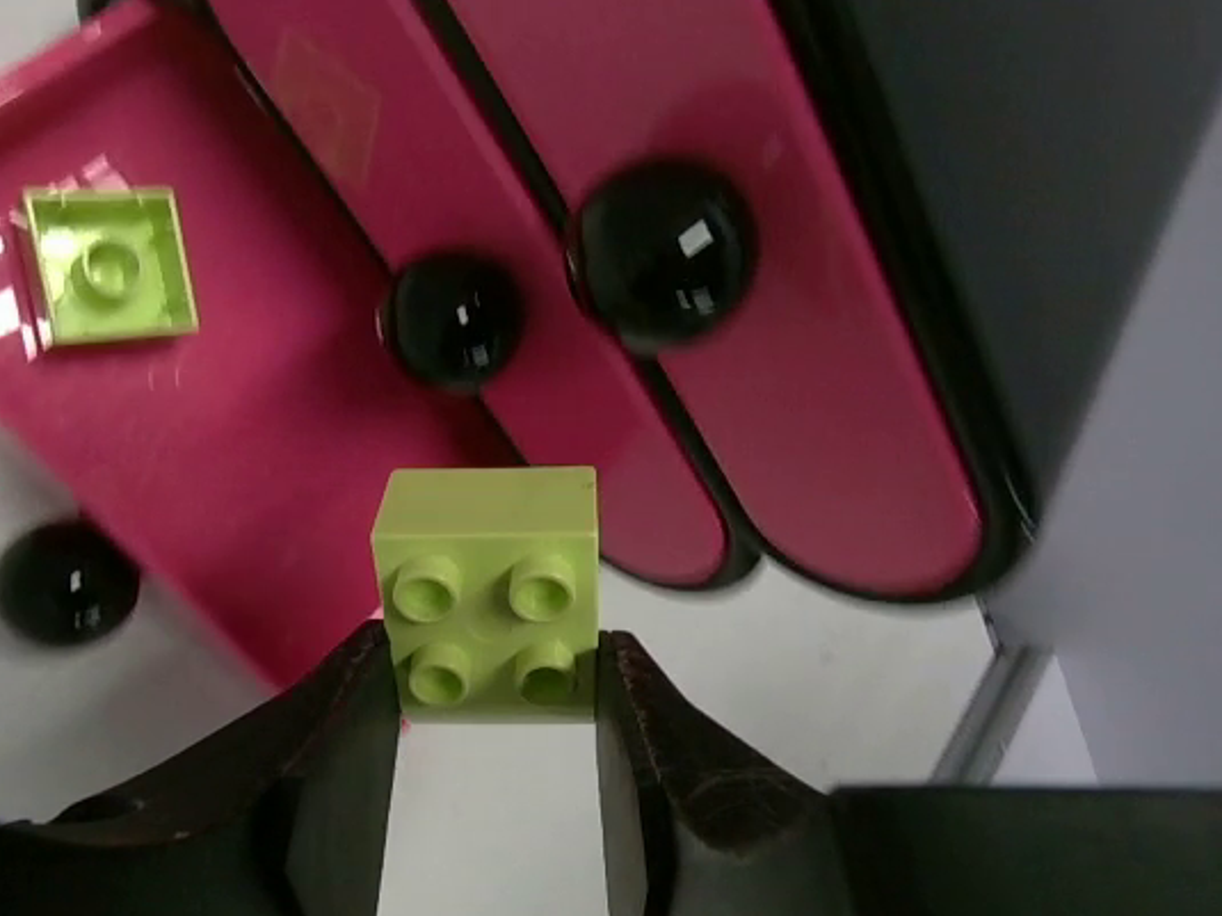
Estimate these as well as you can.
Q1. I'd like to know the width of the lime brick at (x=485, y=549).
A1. Approx. 3.2 centimeters

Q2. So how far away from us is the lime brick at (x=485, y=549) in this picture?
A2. Approx. 12.9 centimeters

